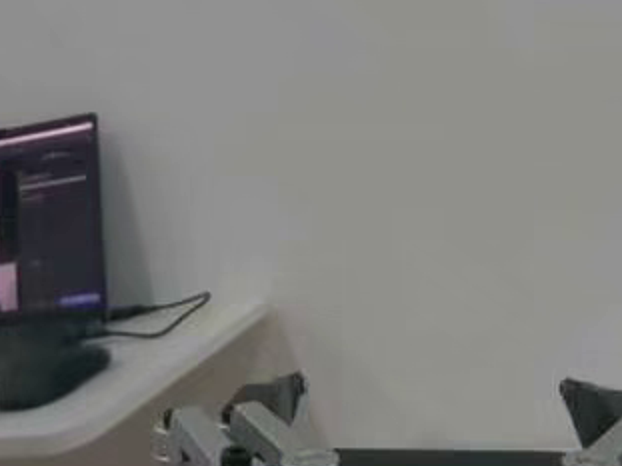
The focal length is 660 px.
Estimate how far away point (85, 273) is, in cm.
77.7
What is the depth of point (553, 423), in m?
0.74
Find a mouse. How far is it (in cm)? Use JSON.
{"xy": [39, 377], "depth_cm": 52.9}
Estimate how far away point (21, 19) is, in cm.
82.2
